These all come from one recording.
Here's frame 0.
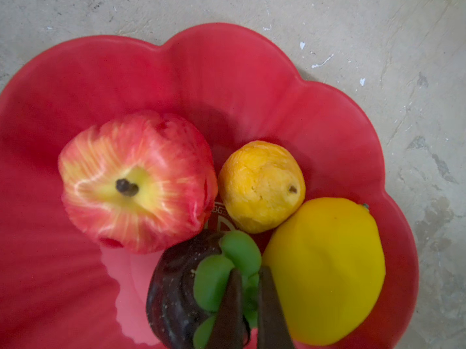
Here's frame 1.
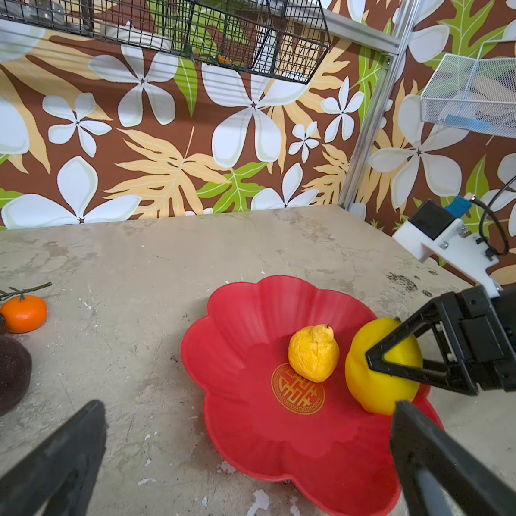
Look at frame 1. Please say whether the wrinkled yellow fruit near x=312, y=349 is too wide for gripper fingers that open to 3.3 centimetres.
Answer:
Yes.
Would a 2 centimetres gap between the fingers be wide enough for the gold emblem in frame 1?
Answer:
No.
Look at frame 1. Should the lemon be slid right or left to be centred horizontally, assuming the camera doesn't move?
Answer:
Left.
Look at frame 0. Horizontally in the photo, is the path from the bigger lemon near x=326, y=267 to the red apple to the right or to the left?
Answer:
Left.
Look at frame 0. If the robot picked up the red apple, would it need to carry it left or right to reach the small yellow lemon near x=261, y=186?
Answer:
Right.
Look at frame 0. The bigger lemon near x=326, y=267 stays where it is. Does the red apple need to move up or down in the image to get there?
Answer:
Down.
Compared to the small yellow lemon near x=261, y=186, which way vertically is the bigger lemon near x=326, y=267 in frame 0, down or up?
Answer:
Down.
